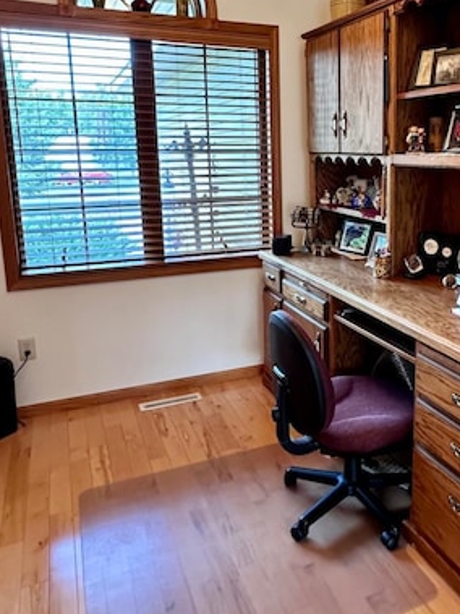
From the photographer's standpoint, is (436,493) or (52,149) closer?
(436,493)

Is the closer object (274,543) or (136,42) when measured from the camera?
(274,543)

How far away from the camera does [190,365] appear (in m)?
3.57

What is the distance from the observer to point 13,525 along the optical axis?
98.3 inches

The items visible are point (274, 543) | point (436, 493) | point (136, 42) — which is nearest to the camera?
point (436, 493)

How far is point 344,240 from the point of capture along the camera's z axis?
3.15 meters

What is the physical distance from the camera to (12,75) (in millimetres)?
2928

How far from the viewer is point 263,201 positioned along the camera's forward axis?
3.44 m

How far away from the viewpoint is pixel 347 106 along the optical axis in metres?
2.75

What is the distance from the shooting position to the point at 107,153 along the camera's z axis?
3.14 metres

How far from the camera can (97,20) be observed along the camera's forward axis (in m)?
2.92

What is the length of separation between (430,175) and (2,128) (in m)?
2.16

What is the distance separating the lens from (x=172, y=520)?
240cm

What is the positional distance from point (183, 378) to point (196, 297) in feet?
1.69

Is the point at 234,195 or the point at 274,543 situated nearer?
the point at 274,543

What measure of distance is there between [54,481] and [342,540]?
1.35 m

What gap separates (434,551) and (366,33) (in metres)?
2.26

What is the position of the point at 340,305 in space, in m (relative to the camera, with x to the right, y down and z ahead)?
(0.53, -0.02, 2.51)

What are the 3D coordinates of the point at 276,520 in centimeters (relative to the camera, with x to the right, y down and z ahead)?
(21, 84, 231)

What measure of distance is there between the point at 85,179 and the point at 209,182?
2.25 ft

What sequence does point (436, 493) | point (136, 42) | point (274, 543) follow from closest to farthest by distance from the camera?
point (436, 493) → point (274, 543) → point (136, 42)

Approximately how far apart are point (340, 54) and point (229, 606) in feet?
8.26

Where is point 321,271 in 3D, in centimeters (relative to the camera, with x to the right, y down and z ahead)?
(49, -20, 277)
